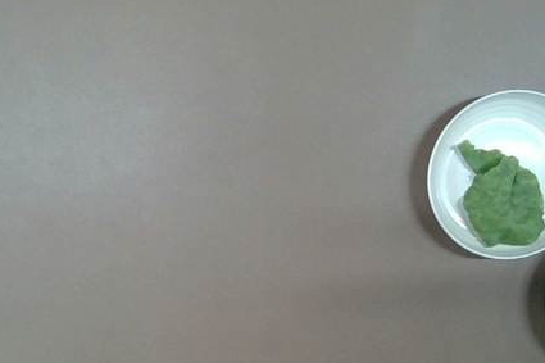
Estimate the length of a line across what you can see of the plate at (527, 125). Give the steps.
True size ~ 19.9 cm
Edge pixels: (511, 90), (511, 258)
Size in the image = 258 - 90 = 168 px
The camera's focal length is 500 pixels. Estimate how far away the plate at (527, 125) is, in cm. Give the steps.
Depth = focal length * true size / size in the image = 500 * 19.9 / 168 = 59.2 cm
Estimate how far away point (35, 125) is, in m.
0.602
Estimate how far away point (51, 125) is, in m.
0.602
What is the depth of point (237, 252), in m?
0.622
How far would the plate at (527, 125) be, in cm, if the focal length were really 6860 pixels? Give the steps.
Depth = focal length * true size / size in the image = 6860 * 19.9 / 168 = 812.6 cm
